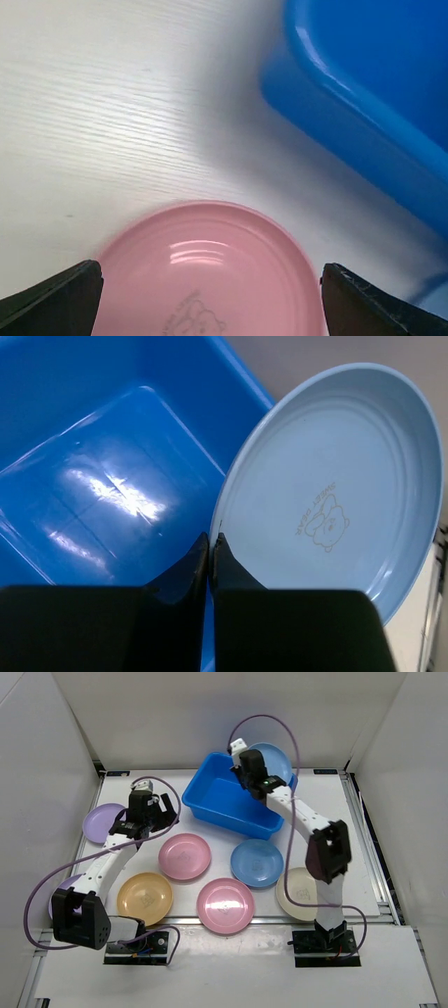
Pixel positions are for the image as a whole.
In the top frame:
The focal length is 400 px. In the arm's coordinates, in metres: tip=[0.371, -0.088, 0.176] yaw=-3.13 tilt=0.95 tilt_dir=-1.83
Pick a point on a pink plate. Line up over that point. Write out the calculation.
Pink plate: pixel (202, 330)
Going straight down, the gripper lands at: (143, 251)
Gap right in the picture ≈ 0.047 m
Gap up in the picture ≈ -0.063 m
Picture right, in the arm's axes = (cos(yaw), sin(yaw)) = (cos(-3.13), sin(-3.13)) = (-1.000, -0.012)
Picture up, in the arm's axes = (-sin(yaw), cos(yaw)) = (0.012, -1.000)
Move = gap right * picture right + gap up * picture up = 0.047 * (-1.000, -0.012) + (-0.063) * (0.012, -1.000) = (-0.048, 0.062) m
Goal = tip + move = (0.371, -0.088) + (-0.048, 0.062) = (0.323, -0.026) m
Distance to move = sqrt((-0.048)^2 + 0.062^2) = 0.078 m
Lined up before moving (within 0.02 m)? 0.078 >= 0.02, so no
